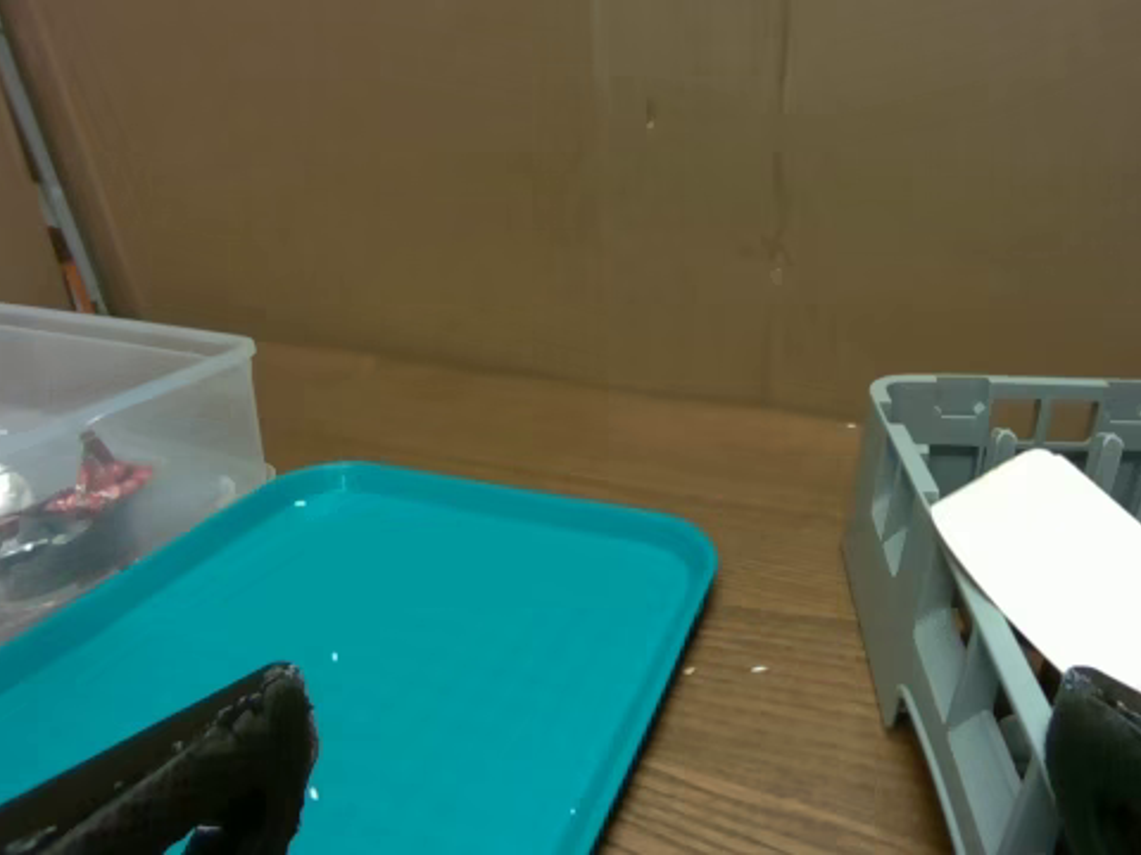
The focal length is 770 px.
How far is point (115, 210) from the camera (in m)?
0.81
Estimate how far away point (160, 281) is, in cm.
82.8
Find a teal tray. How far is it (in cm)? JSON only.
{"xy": [476, 609], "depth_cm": 40.9}
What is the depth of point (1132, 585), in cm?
24.8
